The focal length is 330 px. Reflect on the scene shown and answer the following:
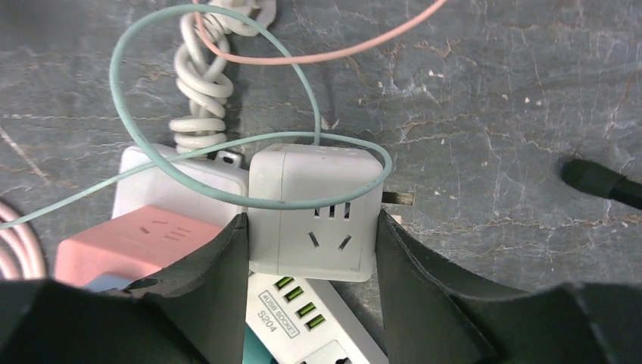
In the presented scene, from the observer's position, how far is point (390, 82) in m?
0.203

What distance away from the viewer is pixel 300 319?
7.85 inches

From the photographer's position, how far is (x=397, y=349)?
0.334ft

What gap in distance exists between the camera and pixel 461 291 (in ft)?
0.210

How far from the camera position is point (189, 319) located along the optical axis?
0.068 meters

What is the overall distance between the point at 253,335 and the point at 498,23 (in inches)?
9.60

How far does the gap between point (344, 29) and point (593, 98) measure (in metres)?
0.156

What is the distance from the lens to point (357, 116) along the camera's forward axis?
0.208m

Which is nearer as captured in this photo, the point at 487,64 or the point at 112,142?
the point at 487,64

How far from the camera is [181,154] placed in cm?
19.3

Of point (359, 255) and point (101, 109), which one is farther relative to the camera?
point (101, 109)

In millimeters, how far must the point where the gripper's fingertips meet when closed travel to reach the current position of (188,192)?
87

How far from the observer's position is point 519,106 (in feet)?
0.655

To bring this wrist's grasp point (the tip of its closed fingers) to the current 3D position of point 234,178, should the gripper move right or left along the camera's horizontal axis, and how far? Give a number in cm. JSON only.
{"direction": "left", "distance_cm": 4.8}

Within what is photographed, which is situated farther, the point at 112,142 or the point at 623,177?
the point at 112,142

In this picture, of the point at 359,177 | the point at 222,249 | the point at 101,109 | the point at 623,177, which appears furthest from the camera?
the point at 101,109

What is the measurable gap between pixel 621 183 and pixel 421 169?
0.105 meters

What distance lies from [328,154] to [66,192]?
20.7 centimetres

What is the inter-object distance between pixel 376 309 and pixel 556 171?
14.7cm

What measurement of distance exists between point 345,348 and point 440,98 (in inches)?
6.49

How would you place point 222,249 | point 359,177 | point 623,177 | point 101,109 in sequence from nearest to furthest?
point 222,249
point 359,177
point 623,177
point 101,109

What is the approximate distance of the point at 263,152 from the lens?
0.140 metres

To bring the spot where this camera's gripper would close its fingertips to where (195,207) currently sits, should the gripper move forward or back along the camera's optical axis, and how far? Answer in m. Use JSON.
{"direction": "forward", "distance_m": 0.043}

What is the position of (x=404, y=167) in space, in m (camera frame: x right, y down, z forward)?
(0.055, -0.010, 0.211)

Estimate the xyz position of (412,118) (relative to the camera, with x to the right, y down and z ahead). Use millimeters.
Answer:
(59, -41, 206)

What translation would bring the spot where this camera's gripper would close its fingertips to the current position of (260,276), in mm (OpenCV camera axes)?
(-34, 39, 49)

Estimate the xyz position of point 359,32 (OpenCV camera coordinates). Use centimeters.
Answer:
(2.5, -9.2, 19.9)
